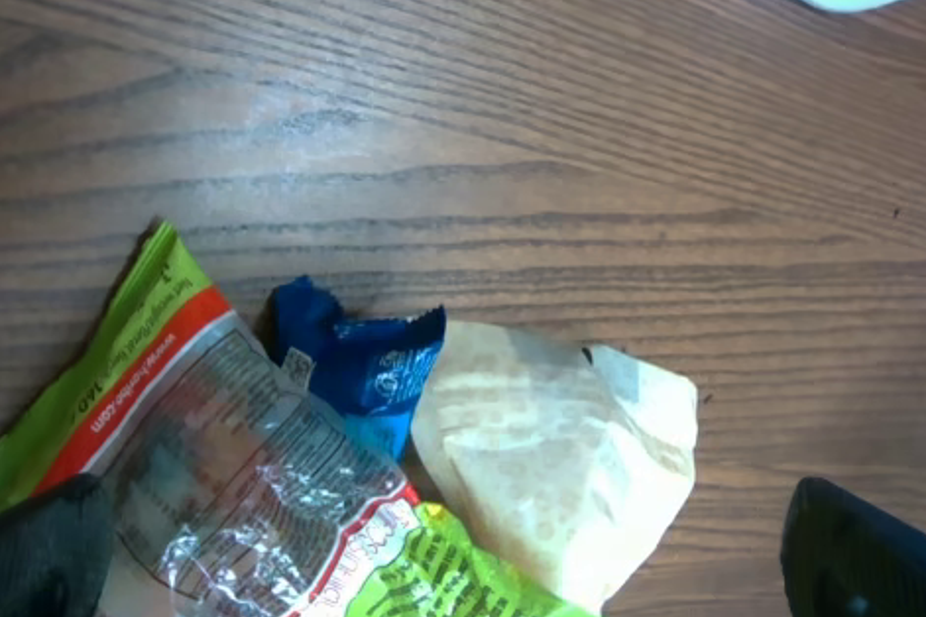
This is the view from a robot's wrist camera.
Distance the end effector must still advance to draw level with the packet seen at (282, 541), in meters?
0.046 meters in the pointing direction.

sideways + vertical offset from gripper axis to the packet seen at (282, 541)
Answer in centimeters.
Move 3.9 centimeters left and 5.7 centimeters down.

